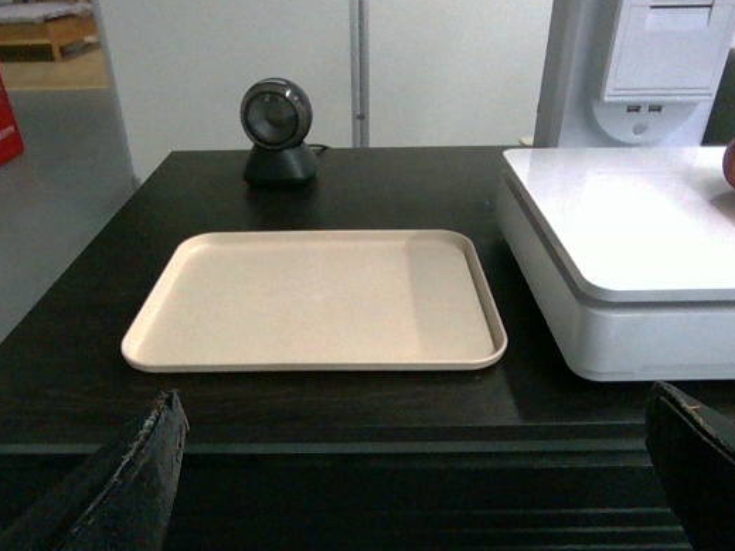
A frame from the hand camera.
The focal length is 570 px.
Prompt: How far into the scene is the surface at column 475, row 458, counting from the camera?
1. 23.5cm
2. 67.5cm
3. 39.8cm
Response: 3. 39.8cm

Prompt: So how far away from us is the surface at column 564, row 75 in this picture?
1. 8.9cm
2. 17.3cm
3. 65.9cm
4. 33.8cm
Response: 3. 65.9cm

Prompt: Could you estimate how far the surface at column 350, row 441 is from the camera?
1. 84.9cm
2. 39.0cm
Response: 2. 39.0cm

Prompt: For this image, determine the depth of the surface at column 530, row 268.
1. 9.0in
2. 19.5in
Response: 2. 19.5in

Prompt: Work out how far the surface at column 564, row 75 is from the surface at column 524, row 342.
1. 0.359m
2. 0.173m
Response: 1. 0.359m

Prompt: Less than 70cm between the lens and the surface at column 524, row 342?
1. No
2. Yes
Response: 2. Yes

